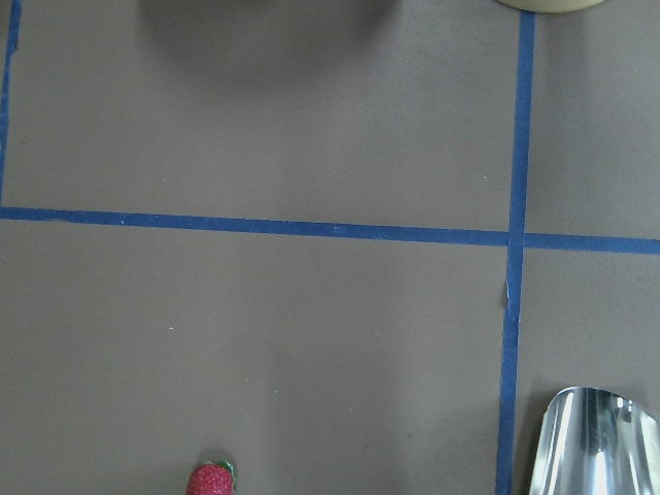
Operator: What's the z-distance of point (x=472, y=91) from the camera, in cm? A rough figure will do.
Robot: 34
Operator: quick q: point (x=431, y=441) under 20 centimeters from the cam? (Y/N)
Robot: N.
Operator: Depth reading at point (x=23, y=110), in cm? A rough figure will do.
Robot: 38
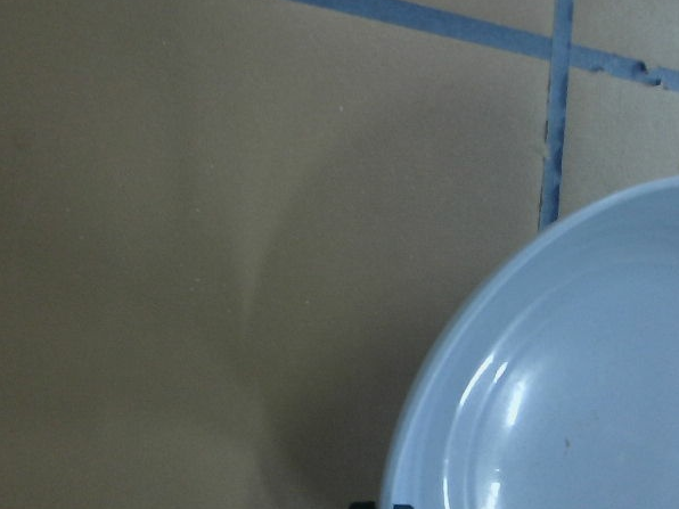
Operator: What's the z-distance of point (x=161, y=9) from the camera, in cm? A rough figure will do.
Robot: 17
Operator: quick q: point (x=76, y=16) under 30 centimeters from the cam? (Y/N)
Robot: Y.
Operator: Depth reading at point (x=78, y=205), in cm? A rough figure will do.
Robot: 17
